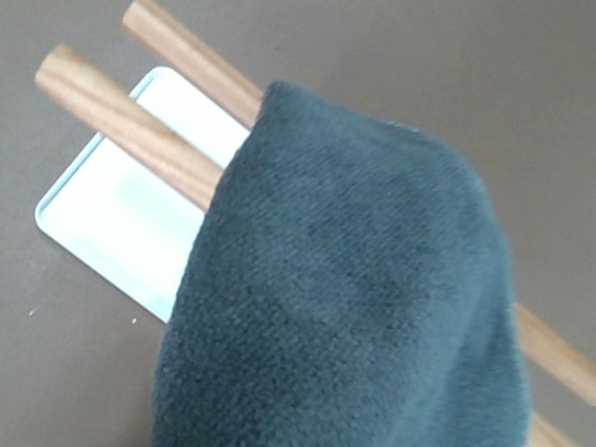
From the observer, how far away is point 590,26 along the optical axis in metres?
0.394

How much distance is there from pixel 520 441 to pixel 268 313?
0.078 metres

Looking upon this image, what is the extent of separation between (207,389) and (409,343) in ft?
0.154

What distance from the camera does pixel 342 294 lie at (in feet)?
0.430

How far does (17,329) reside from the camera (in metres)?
0.268

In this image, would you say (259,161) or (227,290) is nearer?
(227,290)

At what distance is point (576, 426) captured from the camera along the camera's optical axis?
352 millimetres

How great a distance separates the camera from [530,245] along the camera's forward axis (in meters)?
0.359

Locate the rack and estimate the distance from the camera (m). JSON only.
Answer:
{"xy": [123, 208], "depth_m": 0.287}

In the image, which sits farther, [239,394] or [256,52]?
[256,52]

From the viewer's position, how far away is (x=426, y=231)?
148 millimetres

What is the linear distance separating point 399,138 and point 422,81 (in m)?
0.200

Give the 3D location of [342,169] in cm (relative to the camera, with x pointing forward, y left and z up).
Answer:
(14.9, -1.1, 1.3)

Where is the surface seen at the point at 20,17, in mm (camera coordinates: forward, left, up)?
(288, 139, 103)

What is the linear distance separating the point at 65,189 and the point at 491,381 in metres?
0.215

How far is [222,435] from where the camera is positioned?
0.348 ft

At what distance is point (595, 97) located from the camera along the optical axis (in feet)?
1.273
